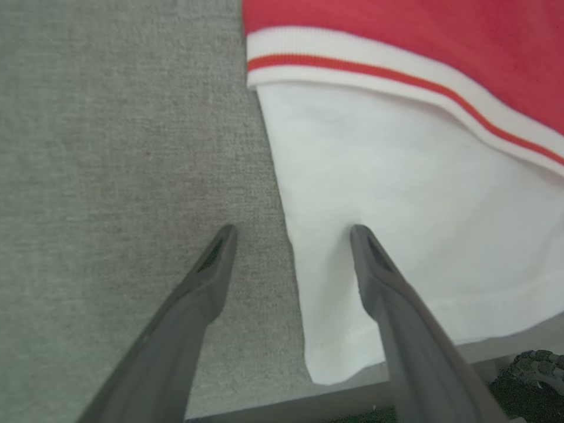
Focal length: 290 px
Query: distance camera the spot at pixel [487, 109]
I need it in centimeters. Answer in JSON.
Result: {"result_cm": 10.7}
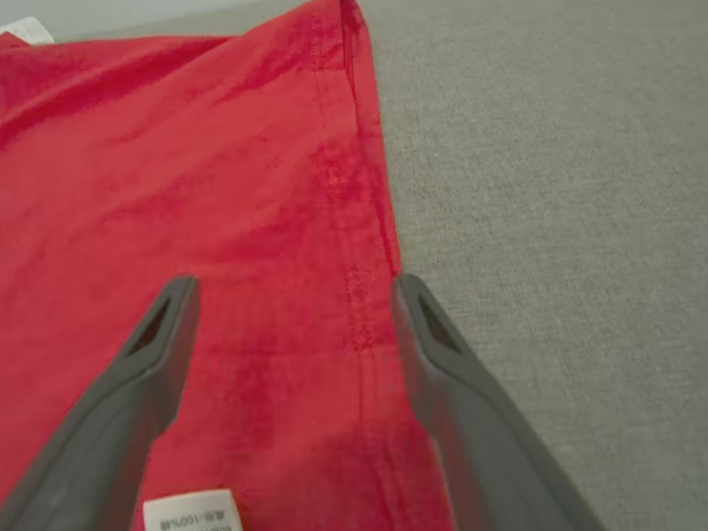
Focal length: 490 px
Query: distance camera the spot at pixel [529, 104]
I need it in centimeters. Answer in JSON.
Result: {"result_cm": 23.5}
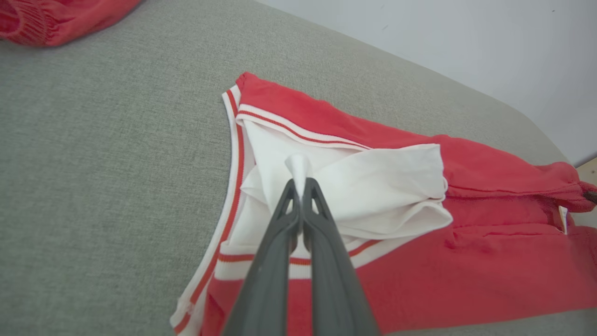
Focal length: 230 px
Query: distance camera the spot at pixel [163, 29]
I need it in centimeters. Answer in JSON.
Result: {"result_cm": 20.3}
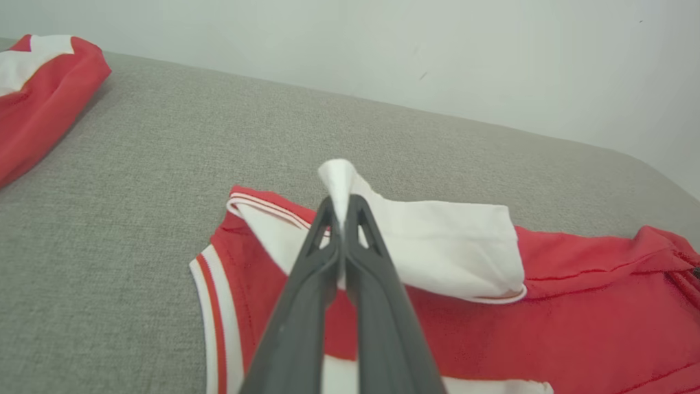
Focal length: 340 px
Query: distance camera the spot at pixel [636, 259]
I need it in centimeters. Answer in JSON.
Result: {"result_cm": 26.6}
